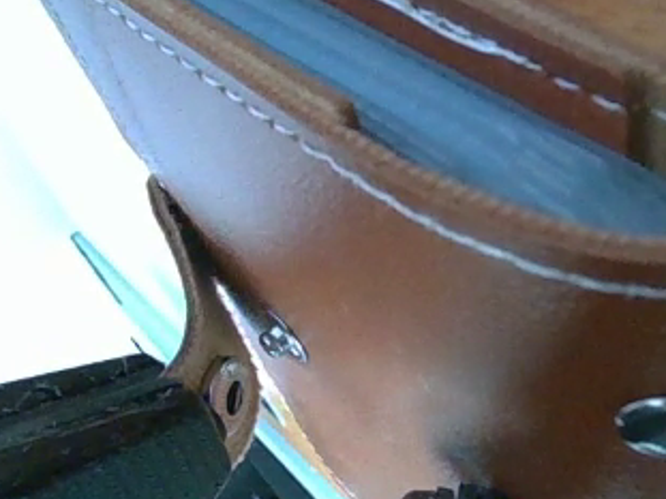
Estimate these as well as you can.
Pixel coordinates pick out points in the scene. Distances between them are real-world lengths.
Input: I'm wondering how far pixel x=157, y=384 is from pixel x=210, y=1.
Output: approximately 47 millimeters
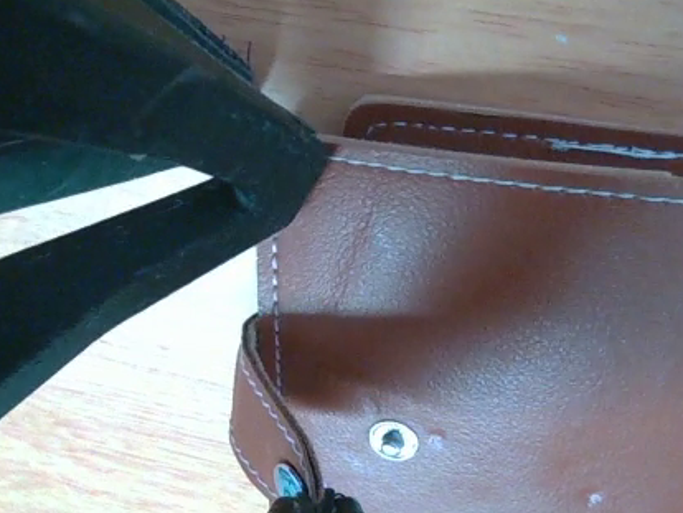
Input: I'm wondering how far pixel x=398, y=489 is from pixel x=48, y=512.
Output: approximately 120 millimeters
